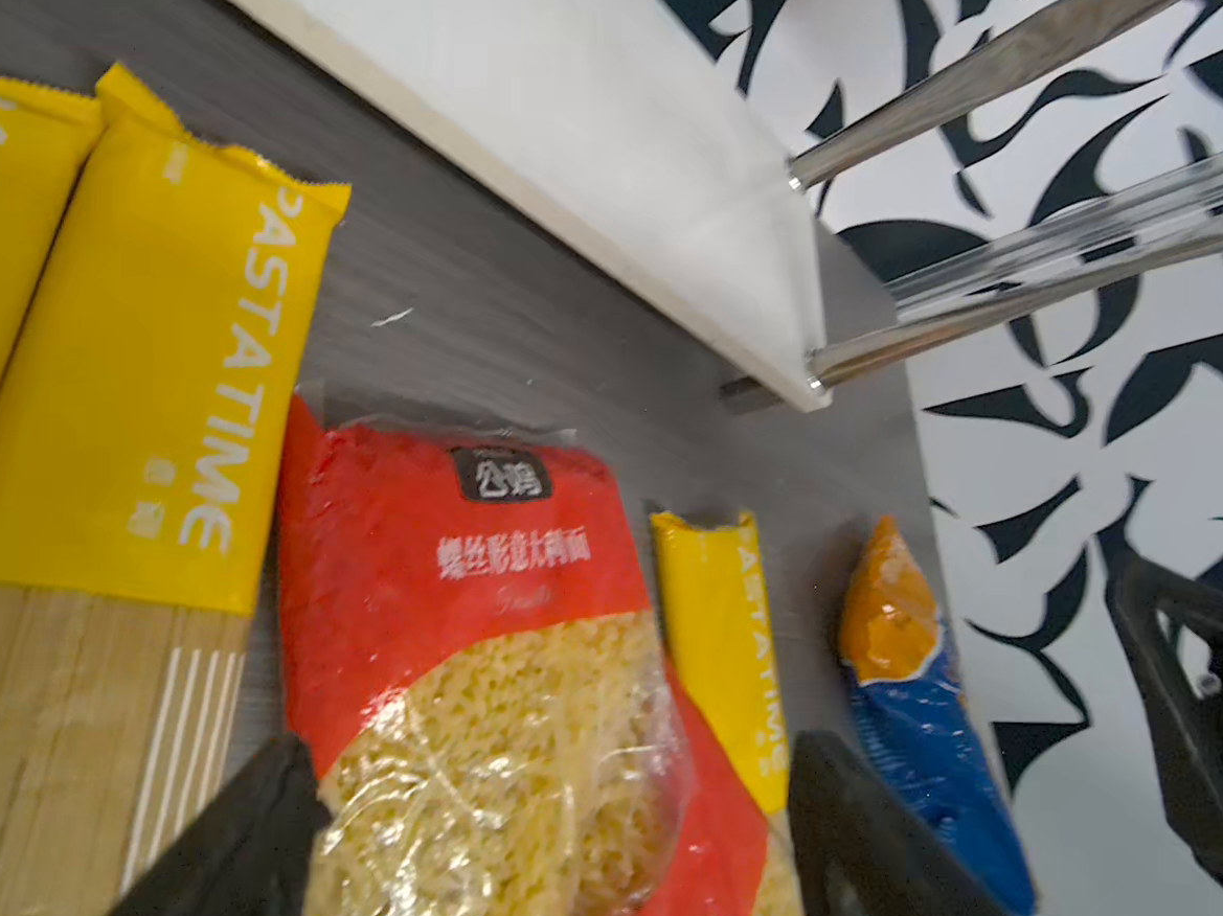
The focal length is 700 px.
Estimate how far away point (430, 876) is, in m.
0.215
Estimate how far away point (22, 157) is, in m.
0.198
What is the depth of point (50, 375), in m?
0.190
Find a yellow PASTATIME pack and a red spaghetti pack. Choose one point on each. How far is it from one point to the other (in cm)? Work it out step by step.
Yellow PASTATIME pack: at (119, 493), depth ~ 19.3 cm
Red spaghetti pack: at (538, 859), depth ~ 23.8 cm
Difference across the image ~ 16.9 cm
Depth difference = 23.8 - 19.3 = 4.5 cm
Total distance = sqrt(difference across the image**2 + depth difference**2) = sqrt(16.9**2 + 4.5**2) = 17.5 cm
